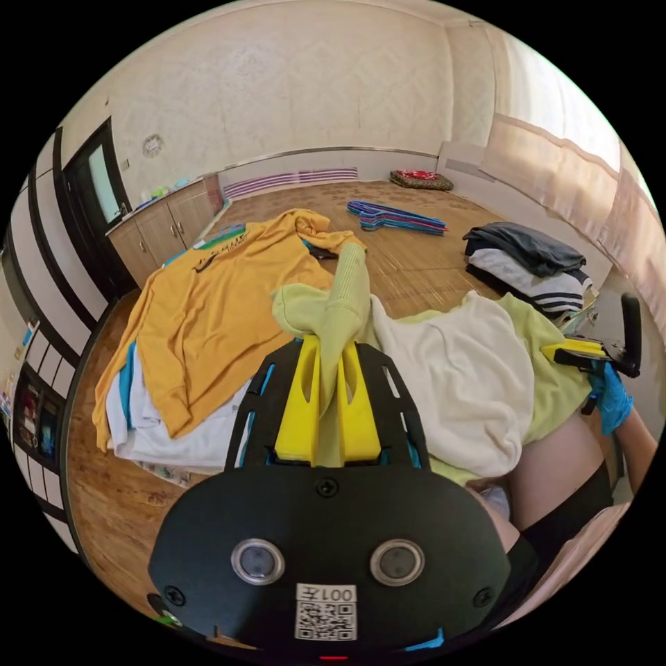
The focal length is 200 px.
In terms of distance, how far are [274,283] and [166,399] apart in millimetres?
286

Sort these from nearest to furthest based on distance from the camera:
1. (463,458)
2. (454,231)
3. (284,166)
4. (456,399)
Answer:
(463,458) → (456,399) → (454,231) → (284,166)

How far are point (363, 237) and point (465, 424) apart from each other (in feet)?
2.04

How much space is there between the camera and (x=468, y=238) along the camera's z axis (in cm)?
48.5

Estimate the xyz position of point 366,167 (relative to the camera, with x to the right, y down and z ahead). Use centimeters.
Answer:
(30.1, -165.1, 145.1)

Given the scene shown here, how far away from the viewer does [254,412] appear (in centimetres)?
7.3

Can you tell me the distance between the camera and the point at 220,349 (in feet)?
0.95

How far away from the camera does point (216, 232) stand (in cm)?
88.1

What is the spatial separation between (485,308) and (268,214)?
3.690 feet

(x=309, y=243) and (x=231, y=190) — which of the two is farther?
(x=231, y=190)

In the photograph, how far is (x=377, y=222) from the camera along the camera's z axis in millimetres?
654

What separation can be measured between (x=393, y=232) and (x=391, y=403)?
0.74m

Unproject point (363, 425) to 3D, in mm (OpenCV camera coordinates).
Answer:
(11, 34, 71)

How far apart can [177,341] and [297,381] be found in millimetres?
353

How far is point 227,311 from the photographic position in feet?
1.12

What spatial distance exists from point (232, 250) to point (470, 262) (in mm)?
658

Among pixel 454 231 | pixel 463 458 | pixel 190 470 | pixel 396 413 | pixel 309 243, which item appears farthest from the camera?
pixel 454 231

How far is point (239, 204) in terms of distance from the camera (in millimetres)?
1282

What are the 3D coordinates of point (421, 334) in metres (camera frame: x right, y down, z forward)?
(0.126, -0.006, 0.270)

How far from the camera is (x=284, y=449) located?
61mm

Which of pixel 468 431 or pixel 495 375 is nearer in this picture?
pixel 468 431

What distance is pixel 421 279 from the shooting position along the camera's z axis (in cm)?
44.7

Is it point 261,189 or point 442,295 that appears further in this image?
point 261,189
